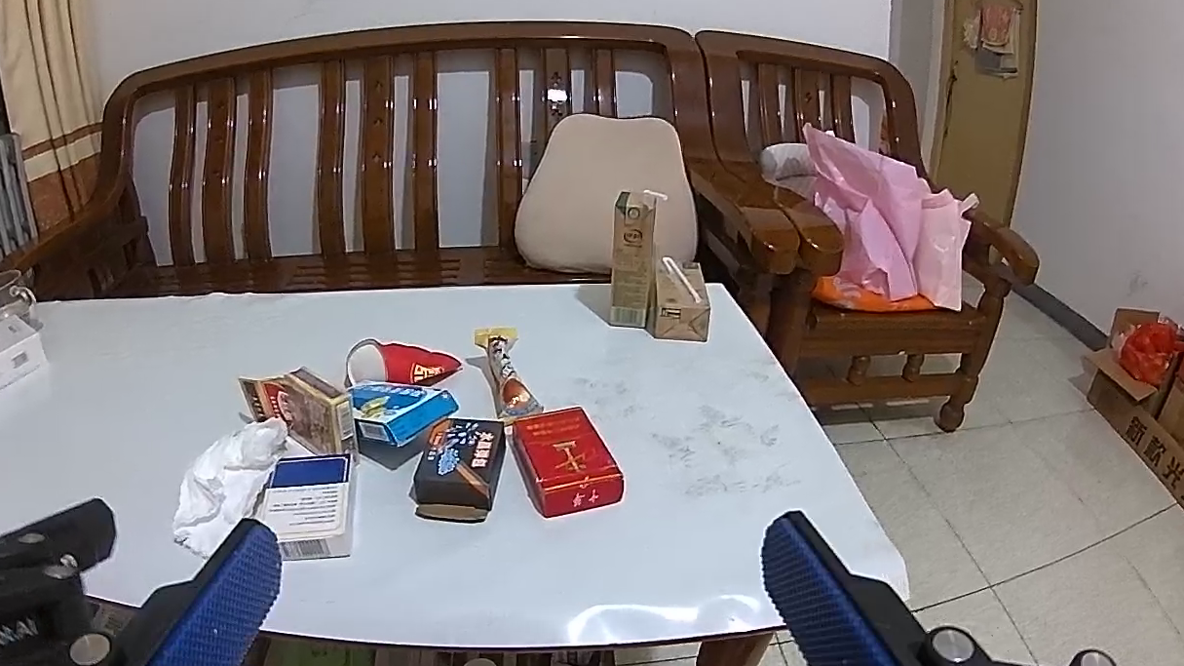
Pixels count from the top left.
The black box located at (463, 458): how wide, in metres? About 0.056 metres.
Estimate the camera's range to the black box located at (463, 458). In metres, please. 0.400 metres from the camera.
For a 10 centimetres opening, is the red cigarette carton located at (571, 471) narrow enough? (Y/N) Y
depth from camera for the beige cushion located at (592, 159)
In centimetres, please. 133.1 centimetres, roughly.
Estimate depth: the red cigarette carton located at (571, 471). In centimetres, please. It's roughly 39.2 centimetres from the lens.
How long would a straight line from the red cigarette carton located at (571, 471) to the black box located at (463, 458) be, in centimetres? Around 7.3 centimetres.
